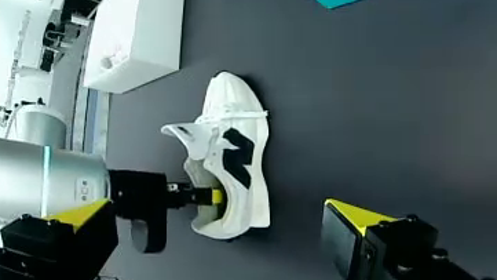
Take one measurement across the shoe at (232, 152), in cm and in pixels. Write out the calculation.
Actual span ≈ 14.0 cm
Endpoints: (185, 168), (266, 142)
Span in the image = √((266 − 185)² + (168 − 142)²) = 85 px
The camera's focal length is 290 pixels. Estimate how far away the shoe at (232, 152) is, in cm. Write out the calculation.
Distance from the camera = focal length × actual span / span in the image = 290 × 14.0 / 85 = 47.8 cm
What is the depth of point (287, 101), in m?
0.466
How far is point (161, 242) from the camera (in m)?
0.343
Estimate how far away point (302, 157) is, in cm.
42.7
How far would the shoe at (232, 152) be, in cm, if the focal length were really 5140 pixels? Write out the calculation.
Distance from the camera = focal length × actual span / span in the image = 5140 × 14.0 / 85 = 846.6 cm
